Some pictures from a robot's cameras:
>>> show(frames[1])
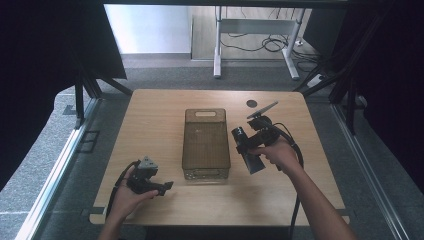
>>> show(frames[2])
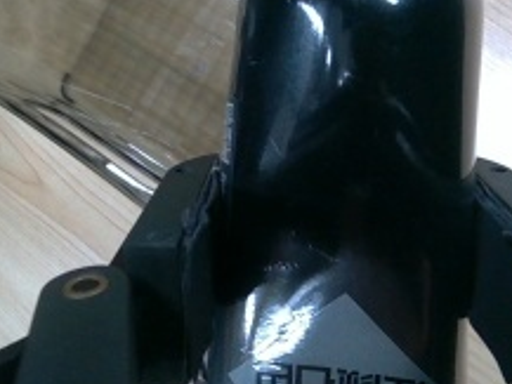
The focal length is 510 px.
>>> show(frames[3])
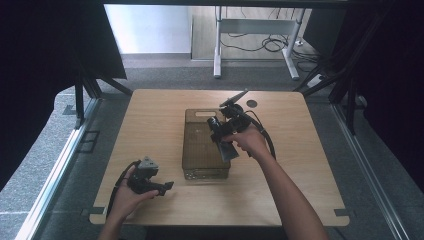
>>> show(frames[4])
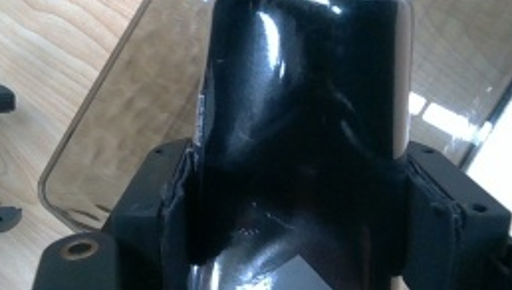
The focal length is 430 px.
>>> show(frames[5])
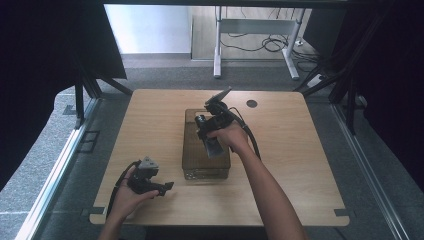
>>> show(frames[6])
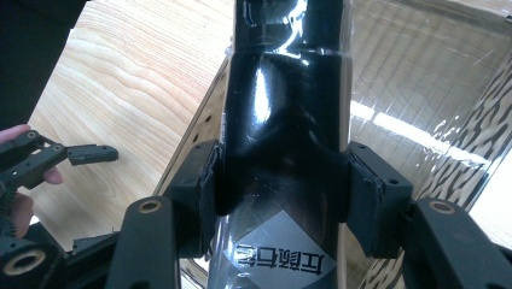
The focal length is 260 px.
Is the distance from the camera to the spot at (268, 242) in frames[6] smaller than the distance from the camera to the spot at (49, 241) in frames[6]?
yes
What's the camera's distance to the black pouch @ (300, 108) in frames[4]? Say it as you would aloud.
eight centimetres
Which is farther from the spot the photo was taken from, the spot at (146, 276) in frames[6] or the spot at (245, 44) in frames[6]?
the spot at (245, 44) in frames[6]
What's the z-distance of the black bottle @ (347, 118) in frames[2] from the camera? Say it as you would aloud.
eight centimetres
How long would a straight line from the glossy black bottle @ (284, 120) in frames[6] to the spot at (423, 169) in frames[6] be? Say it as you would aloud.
sixteen centimetres
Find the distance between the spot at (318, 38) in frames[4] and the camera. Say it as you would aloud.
eight centimetres
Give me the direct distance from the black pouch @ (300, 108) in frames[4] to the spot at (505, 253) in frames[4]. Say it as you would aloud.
four centimetres
